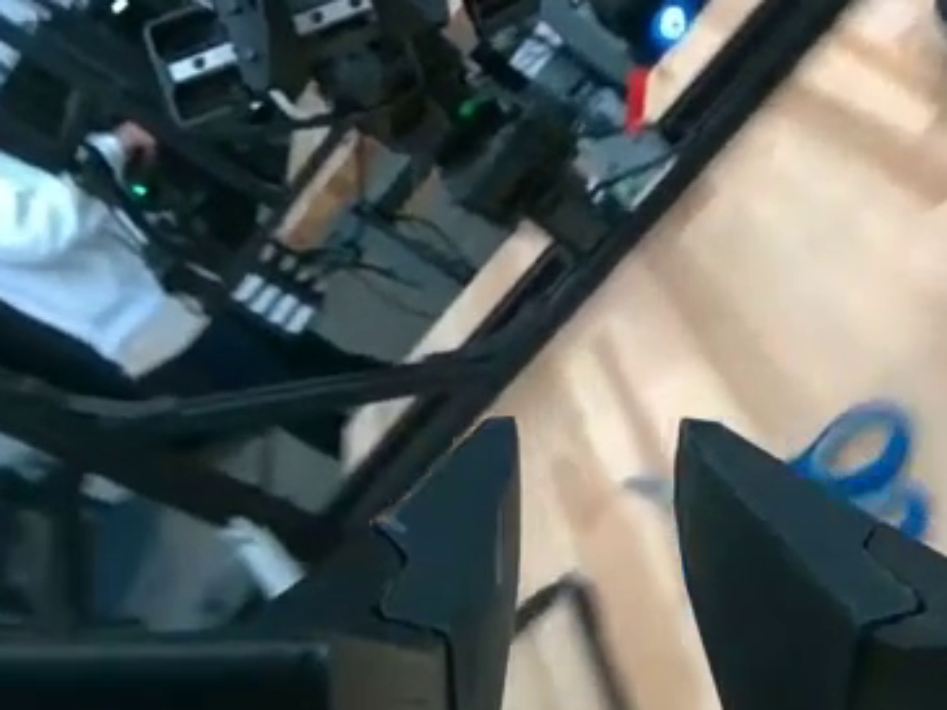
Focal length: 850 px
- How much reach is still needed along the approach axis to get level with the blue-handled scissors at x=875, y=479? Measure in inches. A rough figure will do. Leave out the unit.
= 9
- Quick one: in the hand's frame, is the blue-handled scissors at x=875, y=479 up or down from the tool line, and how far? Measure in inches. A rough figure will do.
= 6 down
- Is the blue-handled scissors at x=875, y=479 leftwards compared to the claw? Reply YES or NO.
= NO
